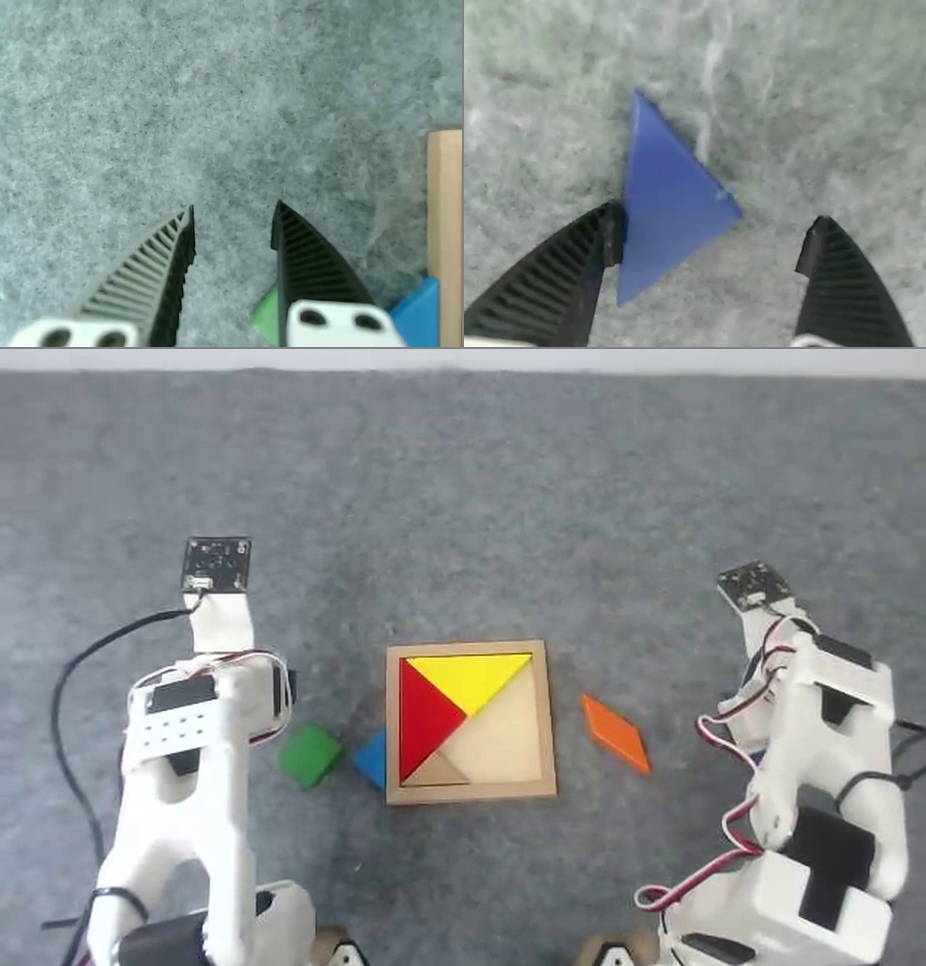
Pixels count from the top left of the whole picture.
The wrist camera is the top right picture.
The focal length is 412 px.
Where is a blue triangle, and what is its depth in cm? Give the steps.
Position in the image: (668, 196)
Edges: (623, 198), (738, 205)
Apparent size = √((738 - 623)² + (205 - 198)²) = 115 px
Real size ≈ 3.3 cm
Depth = focal length · real size / apparent size = 412 · 3.3 / 115 = 11.8 cm
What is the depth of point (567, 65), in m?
0.11
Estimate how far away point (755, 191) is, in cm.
12.4
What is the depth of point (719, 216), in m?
0.12
